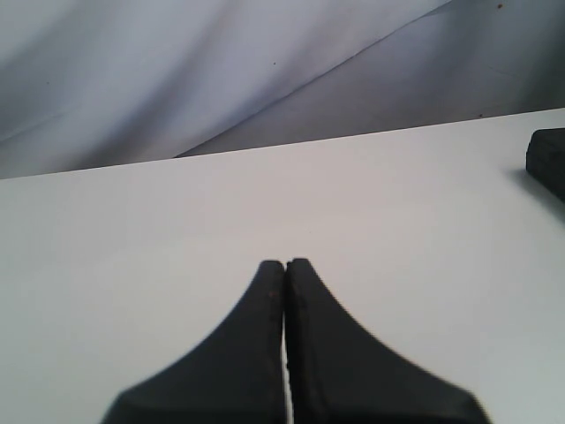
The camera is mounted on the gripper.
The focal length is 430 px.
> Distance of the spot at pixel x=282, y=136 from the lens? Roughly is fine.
Its depth is about 40 inches.
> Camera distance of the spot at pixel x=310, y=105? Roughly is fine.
That's 39 inches.
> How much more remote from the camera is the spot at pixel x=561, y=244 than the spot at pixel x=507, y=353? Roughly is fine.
Estimated 4 inches.
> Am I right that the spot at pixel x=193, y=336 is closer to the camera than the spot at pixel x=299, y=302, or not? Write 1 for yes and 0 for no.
0
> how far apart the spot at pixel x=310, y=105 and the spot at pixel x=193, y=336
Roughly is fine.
roughly 28 inches
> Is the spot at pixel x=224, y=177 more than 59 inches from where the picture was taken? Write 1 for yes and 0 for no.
0
